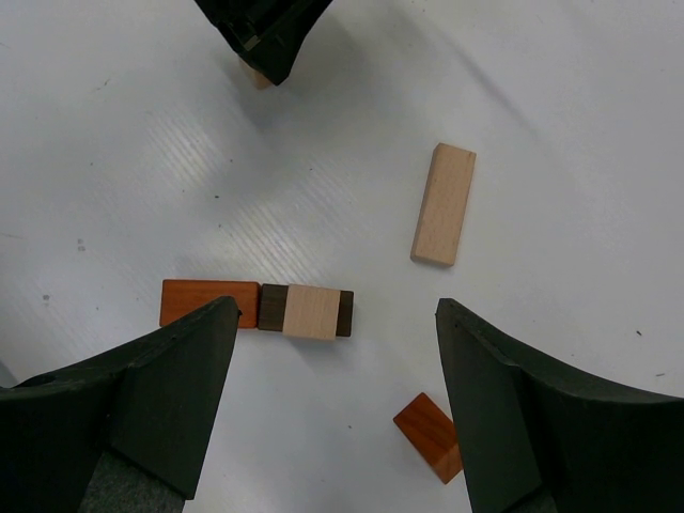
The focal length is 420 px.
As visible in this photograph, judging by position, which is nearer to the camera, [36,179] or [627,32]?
[36,179]

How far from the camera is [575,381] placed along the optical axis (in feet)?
0.25

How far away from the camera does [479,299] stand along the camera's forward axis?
12.34 inches

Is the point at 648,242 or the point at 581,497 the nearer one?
the point at 581,497

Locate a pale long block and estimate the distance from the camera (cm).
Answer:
[444, 204], 30.6 cm

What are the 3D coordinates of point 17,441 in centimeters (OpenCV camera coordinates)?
(-4.4, 2.5, 5.4)

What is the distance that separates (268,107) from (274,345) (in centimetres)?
17.7

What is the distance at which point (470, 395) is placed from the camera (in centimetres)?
10.7

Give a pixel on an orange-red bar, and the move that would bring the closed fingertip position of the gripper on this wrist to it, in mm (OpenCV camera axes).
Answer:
[192,293], offset (-93, 6, 113)

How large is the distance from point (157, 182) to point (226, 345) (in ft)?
0.67

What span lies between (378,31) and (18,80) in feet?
0.89

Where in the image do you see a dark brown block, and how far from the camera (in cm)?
[268,307], 26.6 cm

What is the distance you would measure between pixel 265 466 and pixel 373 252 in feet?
0.54

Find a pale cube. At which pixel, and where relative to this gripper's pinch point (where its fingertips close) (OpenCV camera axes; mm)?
(312, 312), offset (-16, 14, 90)

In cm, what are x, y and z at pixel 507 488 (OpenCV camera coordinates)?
(3.1, 4.7, 8.3)

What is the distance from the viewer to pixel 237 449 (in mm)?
278

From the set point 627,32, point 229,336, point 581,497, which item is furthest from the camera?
point 627,32

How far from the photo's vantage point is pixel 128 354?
3.61 inches

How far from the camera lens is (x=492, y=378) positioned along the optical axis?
0.299ft

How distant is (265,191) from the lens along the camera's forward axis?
30.7 centimetres

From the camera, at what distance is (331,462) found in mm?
284
